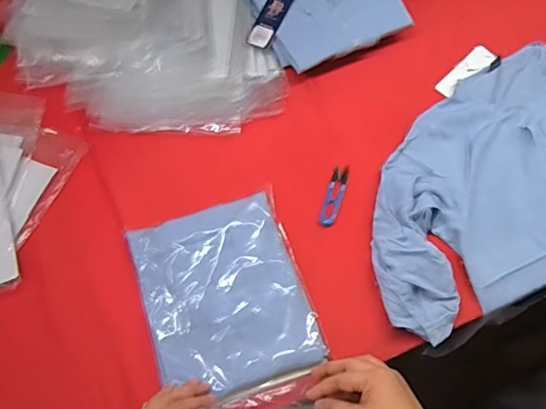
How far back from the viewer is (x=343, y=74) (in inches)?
32.24

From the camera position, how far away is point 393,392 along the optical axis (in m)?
0.49

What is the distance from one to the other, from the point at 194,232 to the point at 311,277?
0.17 meters

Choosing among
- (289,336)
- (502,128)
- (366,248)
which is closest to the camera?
(289,336)

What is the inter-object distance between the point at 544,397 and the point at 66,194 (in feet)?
3.93

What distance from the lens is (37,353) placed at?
24.65 inches

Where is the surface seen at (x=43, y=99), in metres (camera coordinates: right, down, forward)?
(-0.371, -0.167, 0.787)

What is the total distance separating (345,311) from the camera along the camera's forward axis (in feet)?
2.10

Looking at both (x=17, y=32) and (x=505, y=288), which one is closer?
(x=505, y=288)

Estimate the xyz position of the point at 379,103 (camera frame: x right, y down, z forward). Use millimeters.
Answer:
(174, -161, 807)

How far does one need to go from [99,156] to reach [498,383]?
1.30m

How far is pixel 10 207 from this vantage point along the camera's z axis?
70.0 centimetres

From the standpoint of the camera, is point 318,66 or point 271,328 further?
point 318,66

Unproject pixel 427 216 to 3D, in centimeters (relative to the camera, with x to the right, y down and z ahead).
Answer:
(21.6, 1.9, 68.4)

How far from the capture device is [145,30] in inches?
30.47

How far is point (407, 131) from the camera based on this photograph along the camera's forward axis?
2.541ft

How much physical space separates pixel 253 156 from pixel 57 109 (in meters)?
0.32

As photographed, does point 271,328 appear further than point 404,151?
No

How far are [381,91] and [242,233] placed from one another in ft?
1.16

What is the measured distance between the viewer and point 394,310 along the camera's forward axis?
635 millimetres

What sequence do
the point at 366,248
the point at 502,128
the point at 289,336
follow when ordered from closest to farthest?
1. the point at 289,336
2. the point at 366,248
3. the point at 502,128

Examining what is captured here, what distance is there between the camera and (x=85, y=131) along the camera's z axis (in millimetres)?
744

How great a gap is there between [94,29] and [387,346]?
2.221 ft
